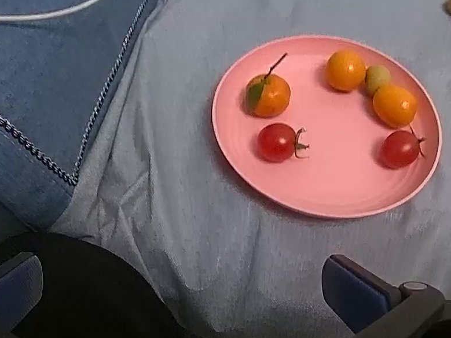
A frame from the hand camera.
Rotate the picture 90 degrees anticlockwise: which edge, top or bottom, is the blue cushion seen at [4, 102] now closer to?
bottom
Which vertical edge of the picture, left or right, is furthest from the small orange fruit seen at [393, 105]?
left
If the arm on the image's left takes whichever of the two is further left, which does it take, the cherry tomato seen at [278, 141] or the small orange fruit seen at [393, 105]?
the cherry tomato
